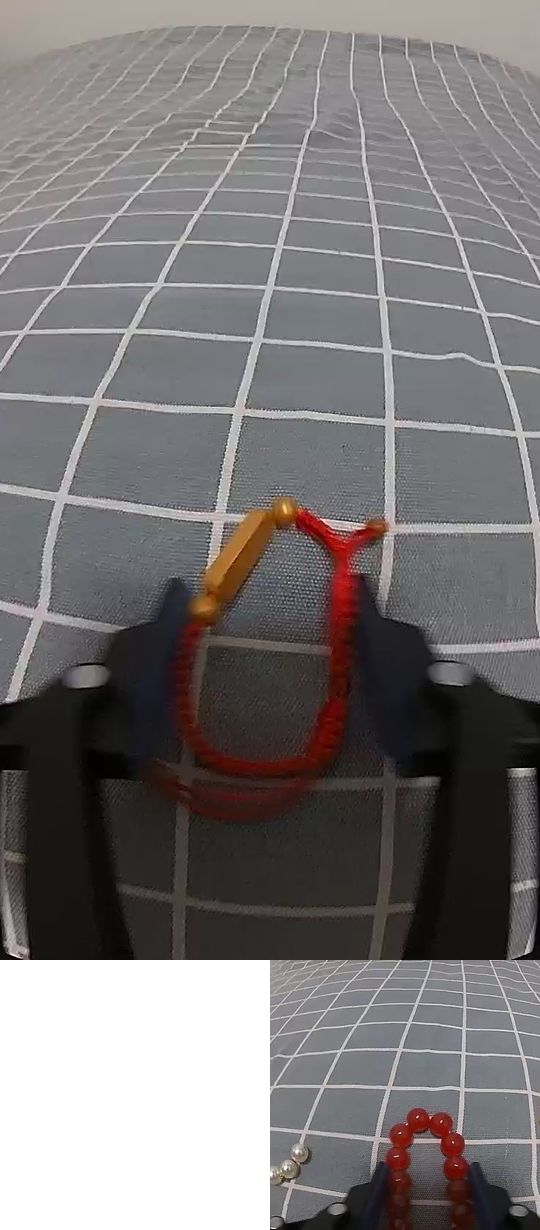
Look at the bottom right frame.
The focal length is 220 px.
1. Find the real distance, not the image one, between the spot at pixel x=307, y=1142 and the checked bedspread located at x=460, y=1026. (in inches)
6.2 inches
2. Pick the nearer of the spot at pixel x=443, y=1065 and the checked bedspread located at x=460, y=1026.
the spot at pixel x=443, y=1065
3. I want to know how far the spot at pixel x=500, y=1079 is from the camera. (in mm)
147 millimeters
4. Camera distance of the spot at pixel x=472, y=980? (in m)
0.254 meters
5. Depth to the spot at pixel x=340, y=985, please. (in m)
0.263 meters
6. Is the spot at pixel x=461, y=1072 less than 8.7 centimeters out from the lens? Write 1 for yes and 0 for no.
0
